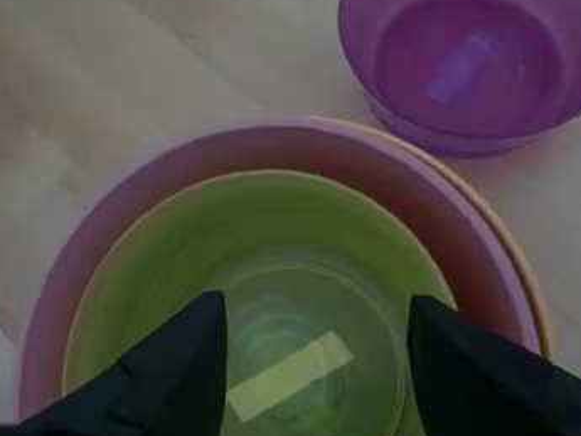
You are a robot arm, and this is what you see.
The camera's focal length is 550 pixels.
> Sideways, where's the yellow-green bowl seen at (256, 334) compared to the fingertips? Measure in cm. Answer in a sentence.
Centering the tool tip on the yellow-green bowl seen at (256, 334) calls for a sideways translation of 1.1 centimeters left.
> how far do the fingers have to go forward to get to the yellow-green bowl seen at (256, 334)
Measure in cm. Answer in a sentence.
The gripper's remaining advance to be level with the yellow-green bowl seen at (256, 334) is 6.7 centimeters.
